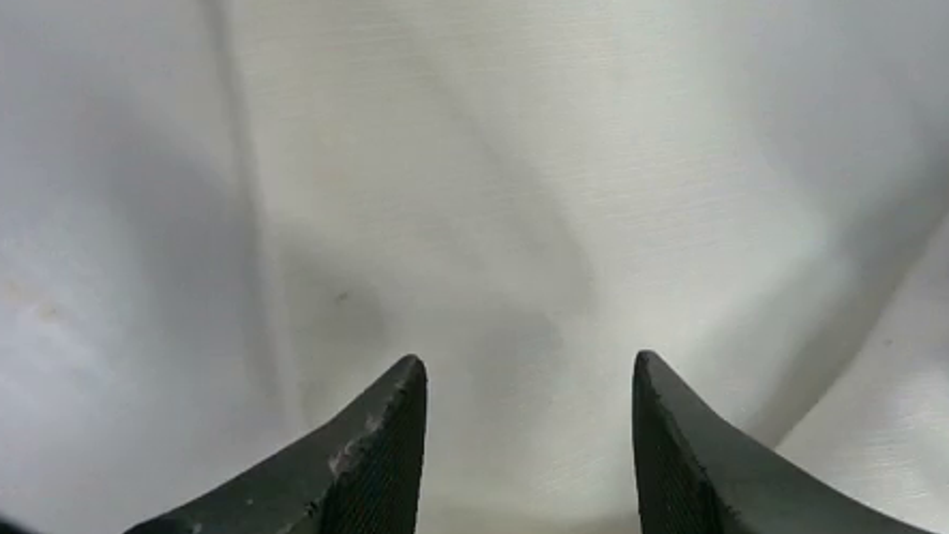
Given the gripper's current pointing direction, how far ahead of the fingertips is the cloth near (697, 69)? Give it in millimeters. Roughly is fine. 56
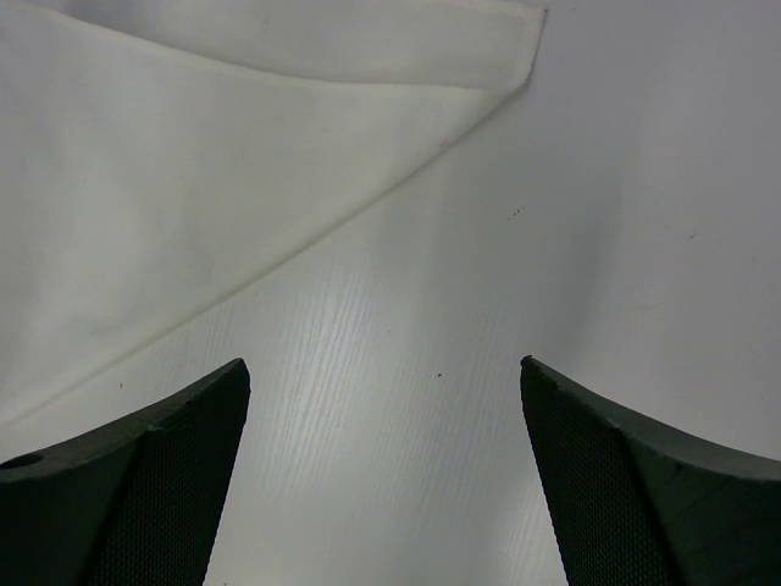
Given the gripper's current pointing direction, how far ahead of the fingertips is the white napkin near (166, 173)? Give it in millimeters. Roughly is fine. 248
